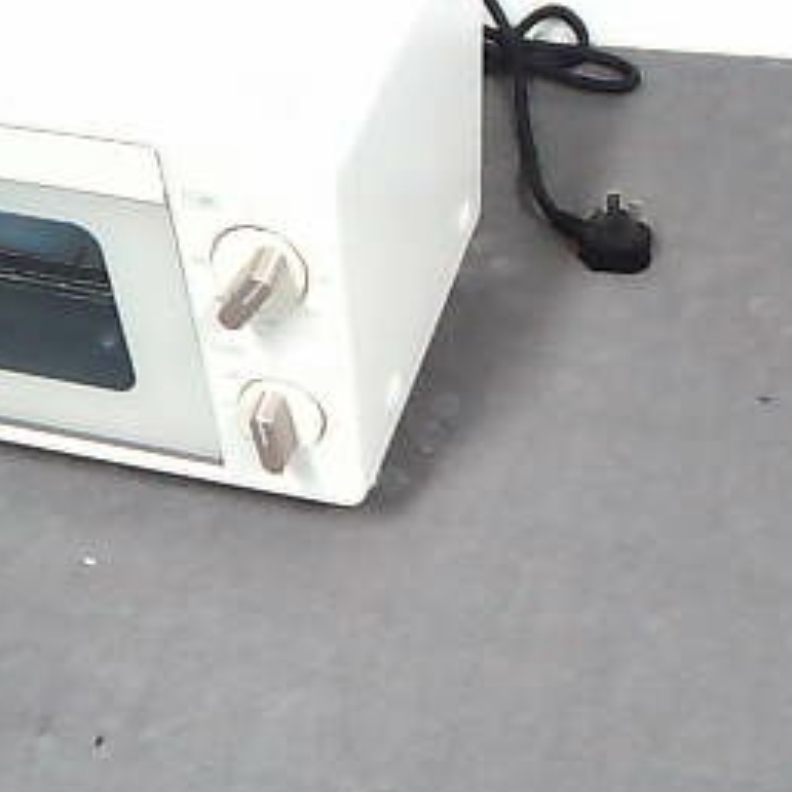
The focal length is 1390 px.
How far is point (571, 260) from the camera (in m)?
0.72
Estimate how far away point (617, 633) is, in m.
0.58
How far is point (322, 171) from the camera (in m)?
0.46
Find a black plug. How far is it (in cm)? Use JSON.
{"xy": [614, 241], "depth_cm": 71.0}
